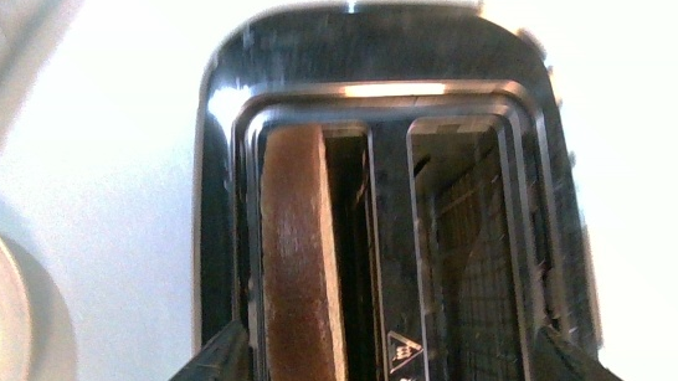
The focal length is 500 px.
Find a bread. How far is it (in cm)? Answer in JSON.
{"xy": [302, 294], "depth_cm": 14.6}
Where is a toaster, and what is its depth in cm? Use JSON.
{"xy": [393, 101], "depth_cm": 19.7}
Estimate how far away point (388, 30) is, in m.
0.201
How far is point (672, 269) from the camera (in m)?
0.396
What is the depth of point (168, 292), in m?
0.363
